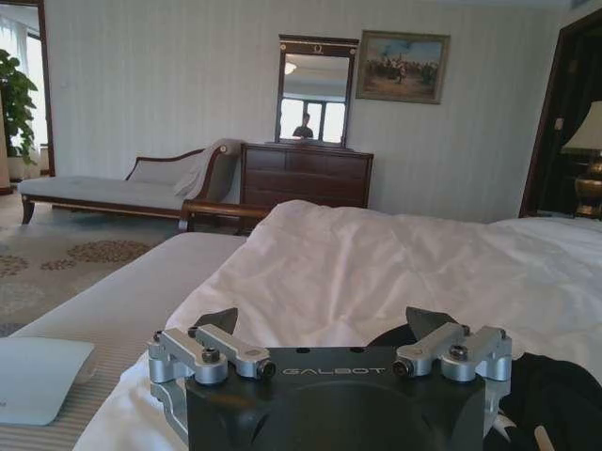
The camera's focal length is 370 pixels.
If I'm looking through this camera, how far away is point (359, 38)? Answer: 341.8 cm.
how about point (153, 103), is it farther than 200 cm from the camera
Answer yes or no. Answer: Yes.
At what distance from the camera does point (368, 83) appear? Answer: 349.8 cm.
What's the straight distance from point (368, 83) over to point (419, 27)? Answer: 65.6 cm.
